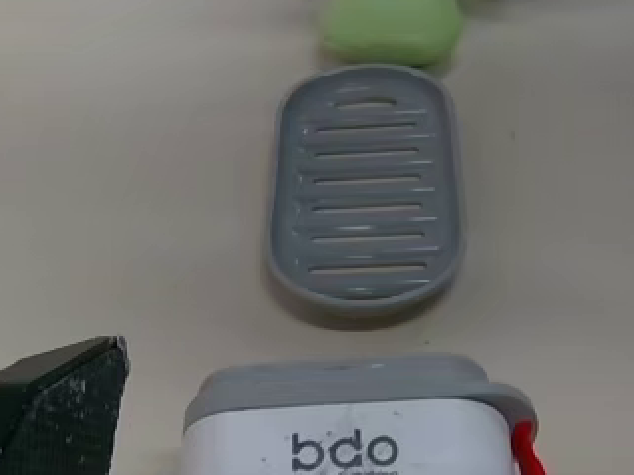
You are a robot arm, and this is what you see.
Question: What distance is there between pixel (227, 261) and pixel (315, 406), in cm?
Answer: 8.5 cm

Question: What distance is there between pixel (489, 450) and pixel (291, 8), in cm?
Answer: 21.2 cm

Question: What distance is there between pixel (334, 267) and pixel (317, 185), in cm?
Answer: 3.2 cm

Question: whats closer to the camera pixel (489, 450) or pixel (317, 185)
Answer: Pixel (489, 450)

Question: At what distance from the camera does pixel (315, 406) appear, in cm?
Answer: 14.5 cm

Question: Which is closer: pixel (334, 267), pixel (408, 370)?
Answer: Pixel (408, 370)

